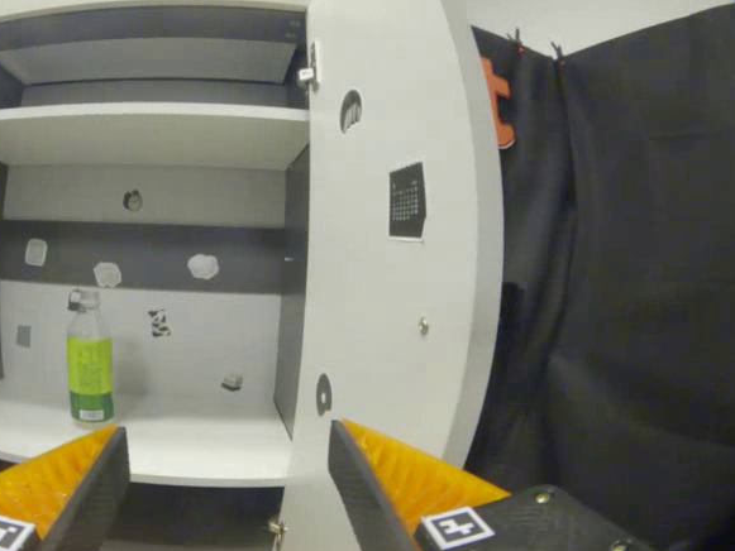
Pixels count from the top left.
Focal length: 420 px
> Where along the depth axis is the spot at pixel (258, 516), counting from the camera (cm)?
56.2 centimeters
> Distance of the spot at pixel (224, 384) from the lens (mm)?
650 millimeters
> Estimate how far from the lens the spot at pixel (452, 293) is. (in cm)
17.1 centimeters
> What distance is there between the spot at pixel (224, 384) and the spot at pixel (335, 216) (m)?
0.477 meters
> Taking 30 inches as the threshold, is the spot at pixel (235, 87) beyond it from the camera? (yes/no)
no
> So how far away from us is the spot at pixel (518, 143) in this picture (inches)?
38.3 inches
